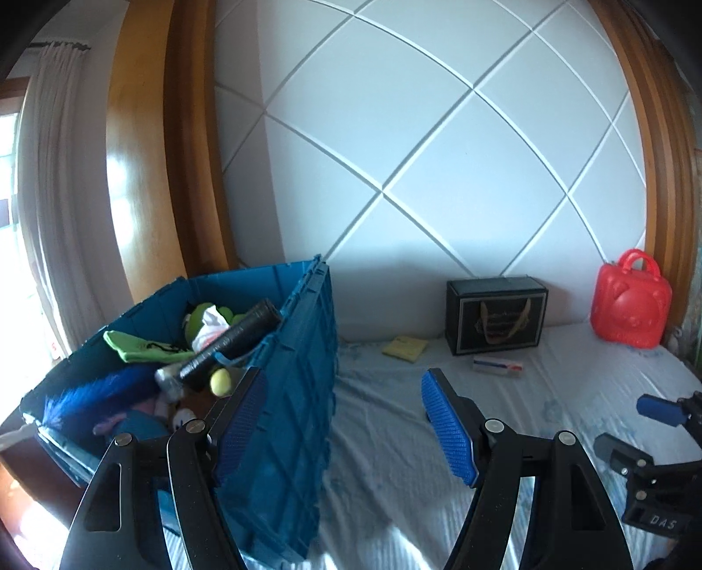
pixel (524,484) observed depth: 30.1 centimetres
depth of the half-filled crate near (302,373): 29.0 centimetres
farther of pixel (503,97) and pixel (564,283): Pixel (564,283)
